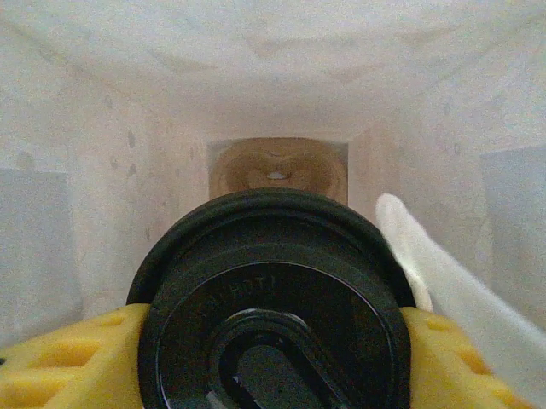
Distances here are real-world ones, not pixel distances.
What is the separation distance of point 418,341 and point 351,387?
1.9cm

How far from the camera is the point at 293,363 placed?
0.077 meters

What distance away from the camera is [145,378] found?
8.0 cm

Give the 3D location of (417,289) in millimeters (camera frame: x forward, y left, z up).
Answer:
(91, -40, -23)

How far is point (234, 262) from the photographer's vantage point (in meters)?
0.076

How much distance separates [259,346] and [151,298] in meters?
0.036

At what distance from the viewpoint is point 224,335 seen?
77 millimetres

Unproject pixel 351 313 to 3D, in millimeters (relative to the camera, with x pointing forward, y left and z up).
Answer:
(77, -19, -25)

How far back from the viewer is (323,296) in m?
0.077

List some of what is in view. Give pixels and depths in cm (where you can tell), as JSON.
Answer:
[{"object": "black lid", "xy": [273, 298], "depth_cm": 7.8}, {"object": "brown pulp carrier", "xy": [277, 170]}]

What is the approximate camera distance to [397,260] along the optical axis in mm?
89

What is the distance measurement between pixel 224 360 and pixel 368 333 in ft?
0.112

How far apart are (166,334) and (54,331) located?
2.5 centimetres

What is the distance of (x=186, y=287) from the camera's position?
3.02 inches

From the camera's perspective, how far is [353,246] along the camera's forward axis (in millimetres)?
89
